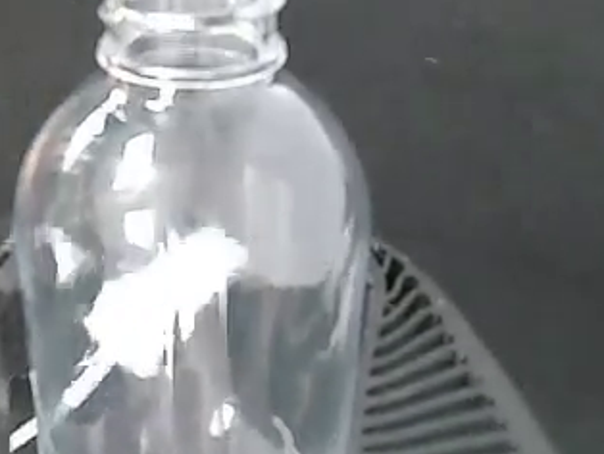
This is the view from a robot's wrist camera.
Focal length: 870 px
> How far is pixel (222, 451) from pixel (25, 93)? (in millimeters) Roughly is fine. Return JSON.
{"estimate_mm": 164}
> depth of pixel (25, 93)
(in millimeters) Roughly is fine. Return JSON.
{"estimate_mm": 243}
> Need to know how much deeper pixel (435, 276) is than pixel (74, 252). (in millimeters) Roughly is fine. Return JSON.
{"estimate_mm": 131}
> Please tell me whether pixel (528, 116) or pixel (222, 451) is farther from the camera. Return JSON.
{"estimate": "pixel (528, 116)"}
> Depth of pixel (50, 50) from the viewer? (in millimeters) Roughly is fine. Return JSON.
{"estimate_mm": 248}
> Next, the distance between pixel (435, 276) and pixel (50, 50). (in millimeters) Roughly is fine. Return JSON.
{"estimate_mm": 126}
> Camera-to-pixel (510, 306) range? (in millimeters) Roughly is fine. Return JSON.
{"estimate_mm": 235}
